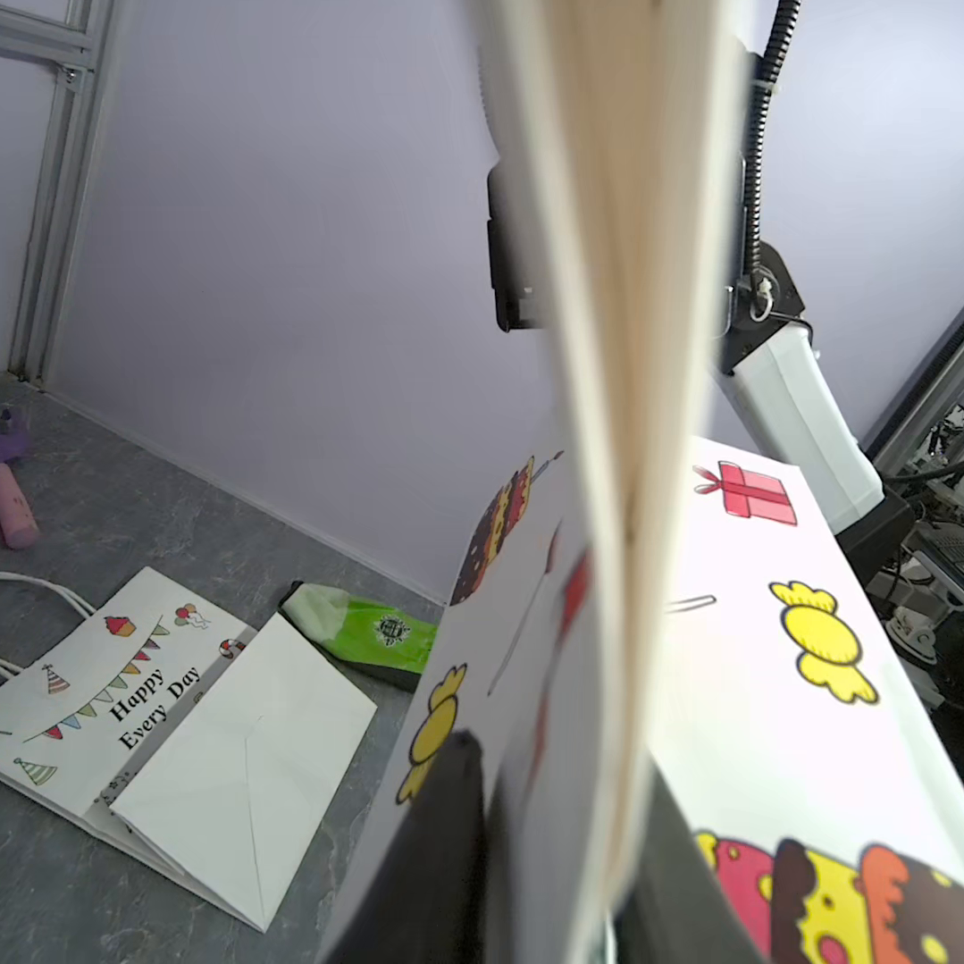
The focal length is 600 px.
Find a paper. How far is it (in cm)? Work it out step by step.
Pixel: (226, 801)
Opposite edges: (193, 711), (322, 817)
Size in pixels = sqrt((322 - 193)^2 + (817 - 711)^2) = 167 px
Actual size ≈ 13.8 cm
Depth = focal length * actual size / size in pixels = 600 * 13.8 / 167 = 49.6 cm
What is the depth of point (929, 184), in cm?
64.2
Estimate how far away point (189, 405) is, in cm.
79.4
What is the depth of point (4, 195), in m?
0.671
